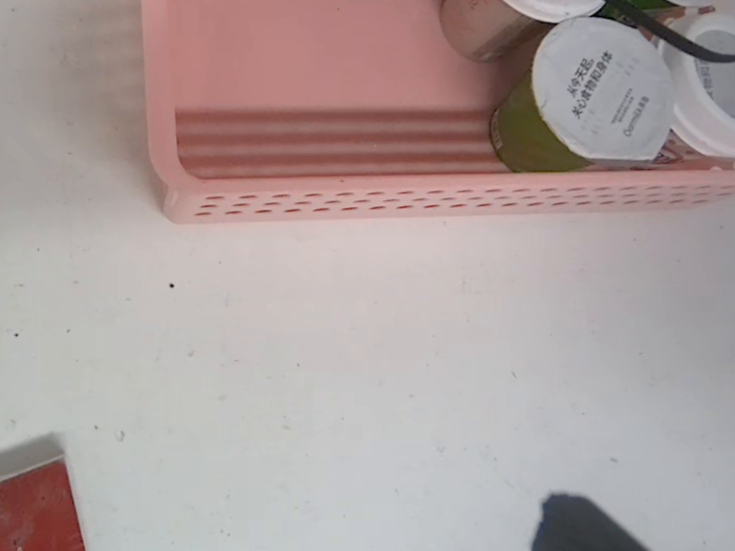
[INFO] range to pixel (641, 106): 35.4 centimetres.
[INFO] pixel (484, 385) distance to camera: 37.4 centimetres.
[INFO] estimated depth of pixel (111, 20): 32.8 centimetres.
